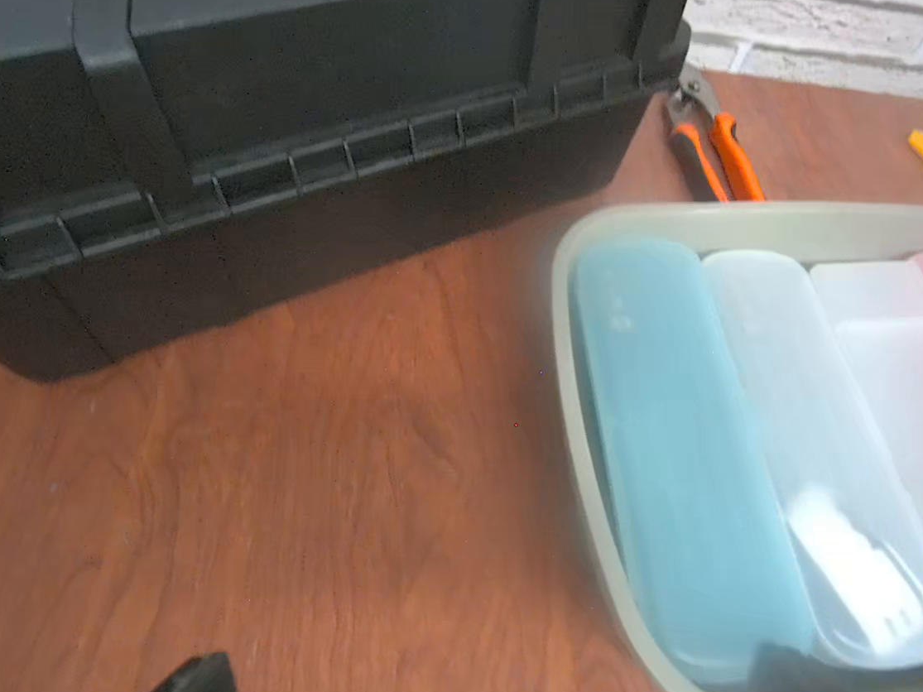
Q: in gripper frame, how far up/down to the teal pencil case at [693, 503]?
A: down: 0.095 meters
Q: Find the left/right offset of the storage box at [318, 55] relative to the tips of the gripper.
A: left: 0.073 meters
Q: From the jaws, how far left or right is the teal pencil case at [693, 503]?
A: right: 0.096 meters
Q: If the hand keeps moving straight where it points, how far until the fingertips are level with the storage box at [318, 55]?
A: approximately 0.193 meters
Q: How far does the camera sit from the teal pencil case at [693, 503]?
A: approximately 0.270 meters
